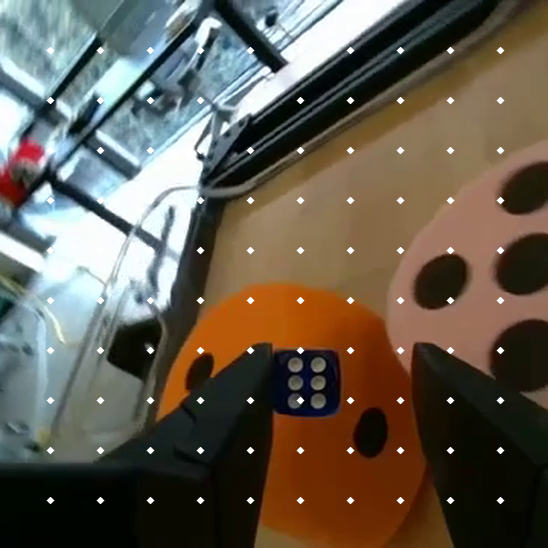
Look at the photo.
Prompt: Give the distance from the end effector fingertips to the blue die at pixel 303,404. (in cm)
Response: 1.3

